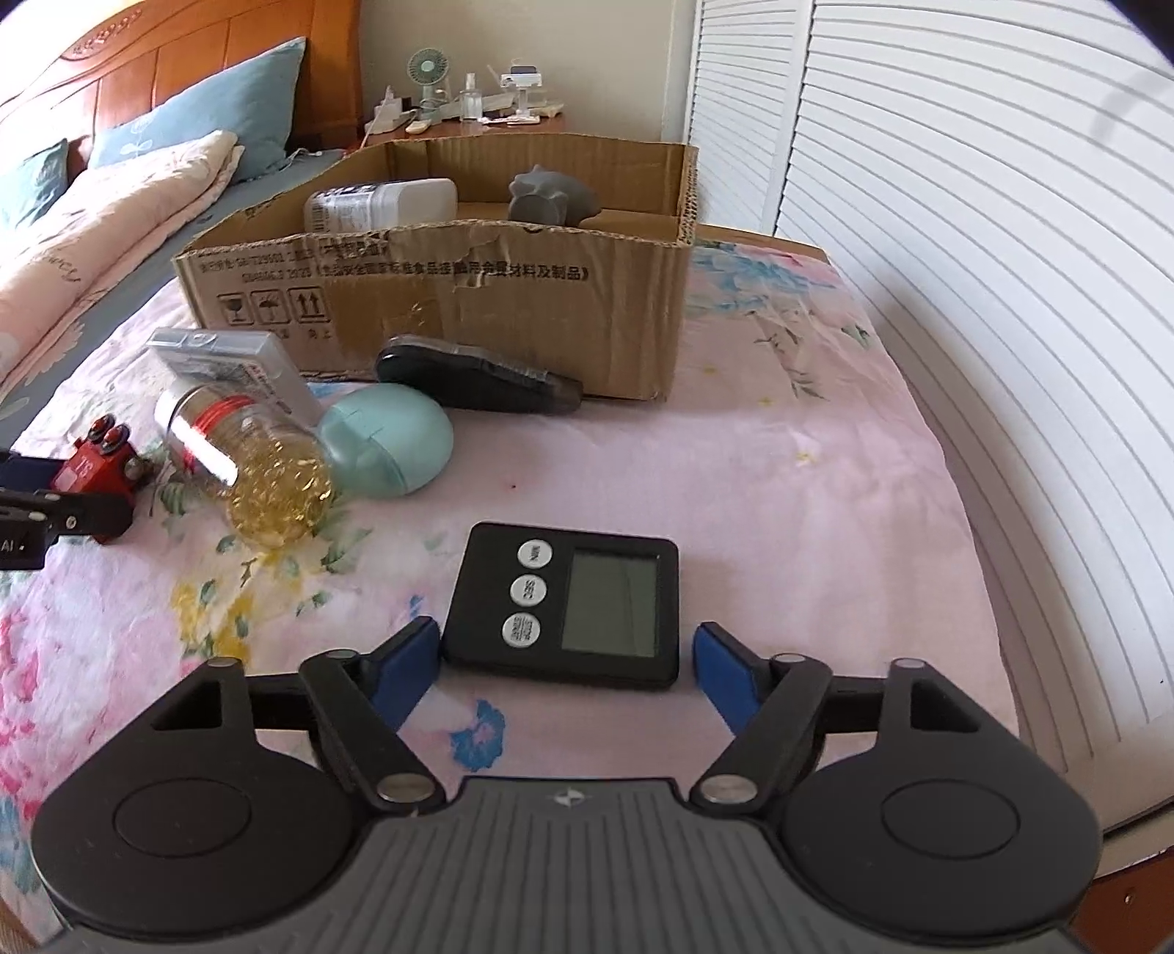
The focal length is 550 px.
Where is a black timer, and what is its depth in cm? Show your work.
Location: (544, 604)
Edges: (453, 595), (678, 616)
Apparent size = √((678 - 453)² + (616 - 595)²) = 226 px
Real size ≈ 6.6 cm
Distance = focal length × real size / apparent size = 550 × 6.6 / 226 = 16.1 cm
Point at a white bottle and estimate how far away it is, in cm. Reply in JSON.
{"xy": [470, 97], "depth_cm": 101.5}
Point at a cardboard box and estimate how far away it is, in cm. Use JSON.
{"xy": [588, 306], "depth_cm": 19.8}
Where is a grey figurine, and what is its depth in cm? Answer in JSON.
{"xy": [548, 197], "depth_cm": 28.3}
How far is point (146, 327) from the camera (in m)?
0.310
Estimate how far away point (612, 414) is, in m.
0.229
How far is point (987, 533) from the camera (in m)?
0.318
